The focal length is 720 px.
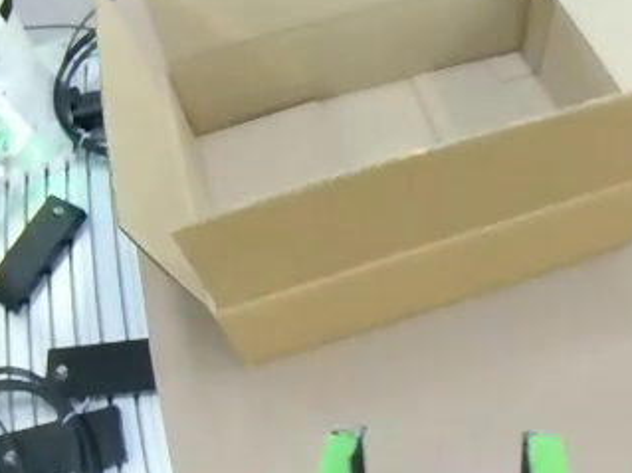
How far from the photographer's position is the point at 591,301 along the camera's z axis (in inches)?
21.75

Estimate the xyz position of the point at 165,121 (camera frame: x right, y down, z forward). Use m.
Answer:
(-0.121, -0.091, 0.559)

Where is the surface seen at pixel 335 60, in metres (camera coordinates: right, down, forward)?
(0.016, -0.165, 0.658)

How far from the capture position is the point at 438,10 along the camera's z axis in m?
0.636

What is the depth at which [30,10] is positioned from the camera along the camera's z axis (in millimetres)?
2257

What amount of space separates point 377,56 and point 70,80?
0.474m

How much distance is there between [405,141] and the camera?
25.97 inches

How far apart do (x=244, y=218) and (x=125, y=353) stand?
1.349 feet

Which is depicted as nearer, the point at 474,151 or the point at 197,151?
the point at 474,151

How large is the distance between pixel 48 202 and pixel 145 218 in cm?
48.4

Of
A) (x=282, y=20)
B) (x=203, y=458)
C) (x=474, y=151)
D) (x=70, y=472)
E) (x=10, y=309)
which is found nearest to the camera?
(x=474, y=151)

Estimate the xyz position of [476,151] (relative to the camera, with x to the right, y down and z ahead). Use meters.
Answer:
(0.089, -0.048, 0.393)

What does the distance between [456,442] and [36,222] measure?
57.7 centimetres

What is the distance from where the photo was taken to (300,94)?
2.240 ft

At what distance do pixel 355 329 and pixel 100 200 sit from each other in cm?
44.3

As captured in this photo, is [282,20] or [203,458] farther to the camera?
[282,20]

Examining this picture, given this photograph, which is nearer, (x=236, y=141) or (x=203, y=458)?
(x=203, y=458)

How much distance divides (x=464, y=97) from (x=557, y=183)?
0.250 meters

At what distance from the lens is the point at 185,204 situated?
522 millimetres

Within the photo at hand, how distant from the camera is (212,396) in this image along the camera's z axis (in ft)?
1.822

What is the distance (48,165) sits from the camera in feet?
2.945

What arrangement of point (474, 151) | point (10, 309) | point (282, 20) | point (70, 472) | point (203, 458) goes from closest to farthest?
point (474, 151) < point (203, 458) < point (282, 20) < point (70, 472) < point (10, 309)

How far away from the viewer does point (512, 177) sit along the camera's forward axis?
42.6 cm
